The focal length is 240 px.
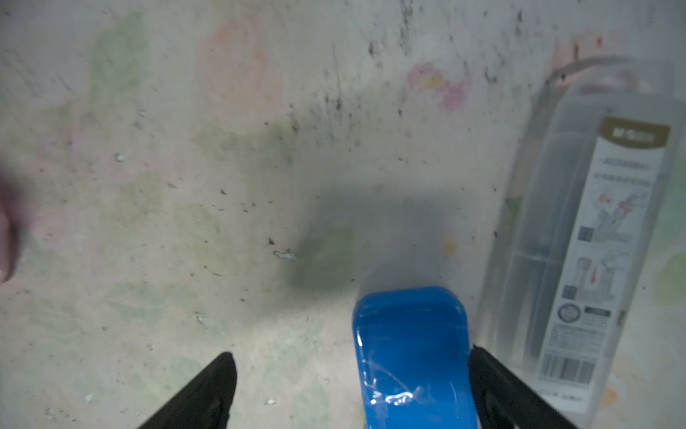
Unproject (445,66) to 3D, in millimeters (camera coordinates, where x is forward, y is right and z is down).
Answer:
(108, 43, -66)

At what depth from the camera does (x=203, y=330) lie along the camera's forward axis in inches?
5.23

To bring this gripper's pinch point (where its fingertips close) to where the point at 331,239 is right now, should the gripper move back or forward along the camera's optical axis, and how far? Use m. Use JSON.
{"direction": "forward", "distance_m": 0.027}

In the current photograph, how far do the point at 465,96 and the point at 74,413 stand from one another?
10.88 inches

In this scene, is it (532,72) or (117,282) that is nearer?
(532,72)

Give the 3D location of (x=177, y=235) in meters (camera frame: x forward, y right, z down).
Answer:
(0.128, -0.091, 0.005)

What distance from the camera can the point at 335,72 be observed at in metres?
0.112

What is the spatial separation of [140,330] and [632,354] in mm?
255

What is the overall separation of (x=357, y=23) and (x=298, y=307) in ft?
0.427

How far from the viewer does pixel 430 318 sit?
0.103 meters

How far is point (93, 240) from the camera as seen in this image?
132mm

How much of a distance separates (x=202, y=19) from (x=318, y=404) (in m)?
0.191

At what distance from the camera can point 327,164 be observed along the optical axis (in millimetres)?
117

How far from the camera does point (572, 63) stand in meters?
0.103

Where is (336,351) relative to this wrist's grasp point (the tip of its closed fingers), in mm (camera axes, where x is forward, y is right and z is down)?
(33, -6, 12)

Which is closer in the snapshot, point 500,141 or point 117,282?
point 500,141

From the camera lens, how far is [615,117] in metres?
0.089

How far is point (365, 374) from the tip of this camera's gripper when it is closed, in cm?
2.0

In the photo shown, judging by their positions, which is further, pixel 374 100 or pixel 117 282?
pixel 117 282

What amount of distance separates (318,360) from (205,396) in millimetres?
65

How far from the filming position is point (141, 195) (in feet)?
0.416

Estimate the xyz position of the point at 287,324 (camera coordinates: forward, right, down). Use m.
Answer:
(0.128, -0.033, 0.049)

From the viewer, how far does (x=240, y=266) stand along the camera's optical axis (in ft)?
0.415

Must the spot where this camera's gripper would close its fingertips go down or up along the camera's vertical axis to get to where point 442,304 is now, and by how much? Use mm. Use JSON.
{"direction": "up", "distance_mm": 19}

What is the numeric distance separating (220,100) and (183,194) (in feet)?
0.160
